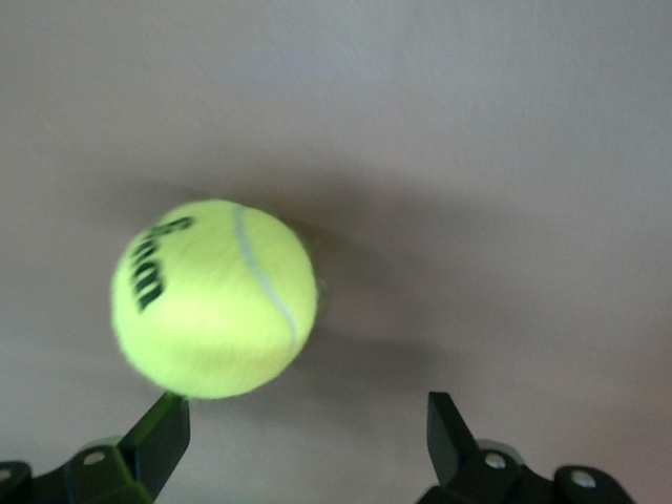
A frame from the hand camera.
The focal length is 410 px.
Q1. What's the straight distance from the tennis ball at (214, 299) over to point (151, 264)? Use inches. Leave out the unit.
A1. 0.8

Q2. Point (309, 232) closer than 4 in to the lens? (yes/no)
A2. no

Q3. How far away from the viewer does the tennis ball at (214, 299) sit? Use inches. Leave out the unit.
A3. 4.4

Q4. Give the depth of point (151, 264) relative to the camera. Use inches. Leave out the unit.
A4. 4.5

Q5. Work out how far point (167, 58) is from point (309, 232). Use inches. Leave out the unit.
A5. 3.3

